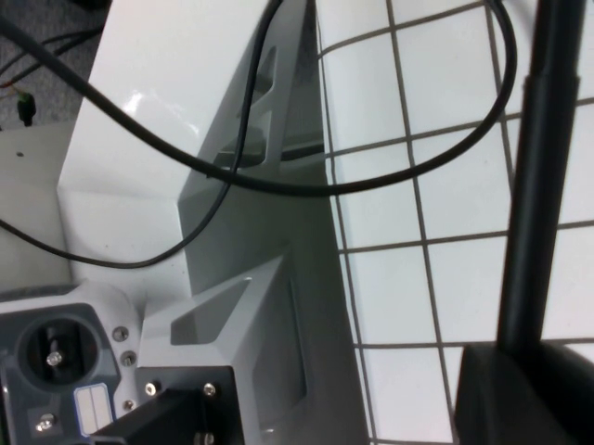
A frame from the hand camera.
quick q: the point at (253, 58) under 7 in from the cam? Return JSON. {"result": false}
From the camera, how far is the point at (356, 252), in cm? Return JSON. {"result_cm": 29.6}
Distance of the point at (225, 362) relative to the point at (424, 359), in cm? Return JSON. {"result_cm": 11.1}
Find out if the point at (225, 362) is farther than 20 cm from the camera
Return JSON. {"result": true}
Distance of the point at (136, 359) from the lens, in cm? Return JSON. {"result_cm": 41.7}
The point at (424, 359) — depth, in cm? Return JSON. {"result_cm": 28.8}
